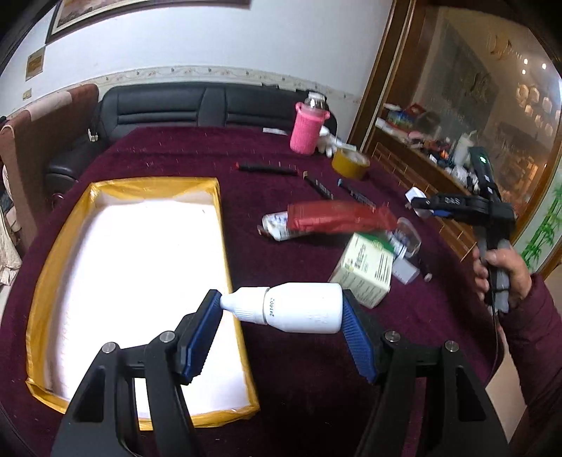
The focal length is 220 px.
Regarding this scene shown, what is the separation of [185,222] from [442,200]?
14.30 inches

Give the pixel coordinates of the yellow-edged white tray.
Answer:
[225,246]

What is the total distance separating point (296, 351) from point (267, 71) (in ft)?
5.956

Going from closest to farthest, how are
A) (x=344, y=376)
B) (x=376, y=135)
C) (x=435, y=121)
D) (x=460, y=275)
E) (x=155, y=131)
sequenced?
(x=344, y=376) → (x=460, y=275) → (x=155, y=131) → (x=435, y=121) → (x=376, y=135)

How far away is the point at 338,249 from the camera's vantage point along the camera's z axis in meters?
0.334

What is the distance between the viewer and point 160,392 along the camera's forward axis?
4.5 centimetres

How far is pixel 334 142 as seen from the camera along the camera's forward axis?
2.082 ft

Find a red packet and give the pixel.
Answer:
(337,218)

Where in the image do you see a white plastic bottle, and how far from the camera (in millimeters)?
(299, 311), 103 millimeters

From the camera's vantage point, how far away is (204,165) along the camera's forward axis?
1.430 feet

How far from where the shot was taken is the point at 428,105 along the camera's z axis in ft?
3.401

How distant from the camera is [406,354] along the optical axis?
6.1 cm

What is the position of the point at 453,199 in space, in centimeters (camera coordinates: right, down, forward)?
(22.9, -4.8, 21.5)

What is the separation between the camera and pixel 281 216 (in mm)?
333

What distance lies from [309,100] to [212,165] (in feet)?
1.087

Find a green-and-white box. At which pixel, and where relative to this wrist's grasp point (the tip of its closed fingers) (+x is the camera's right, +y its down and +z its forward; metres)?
(369, 271), offset (0.111, 0.009, 0.119)

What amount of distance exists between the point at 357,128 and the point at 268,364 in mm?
1873

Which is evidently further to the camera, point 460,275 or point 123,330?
point 460,275

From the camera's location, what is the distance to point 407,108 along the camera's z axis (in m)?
1.020

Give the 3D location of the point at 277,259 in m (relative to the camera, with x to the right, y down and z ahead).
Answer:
(-0.003, 0.032, 0.290)
